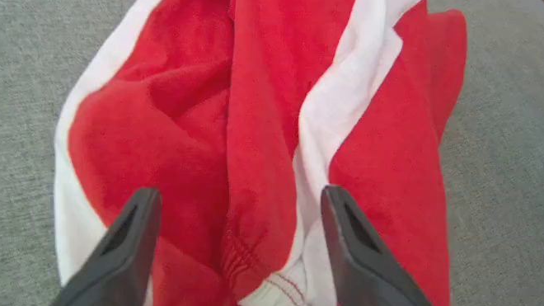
### I need to know: is pixel (50, 10) nearer the camera than pixel (271, 184) is? Write 1 for yes and 0 for no.
0

### Which of pixel (383, 77) and pixel (190, 153) is at the front, depth-wise?
pixel (190, 153)

### How much is the distance from pixel (347, 124) to pixel (271, 184), in centimetres? Roughly is fine.
4 cm

### How far apart, point to point, are pixel (383, 77) and pixel (190, 153), in centimetres? Roughly is fine.
9 cm

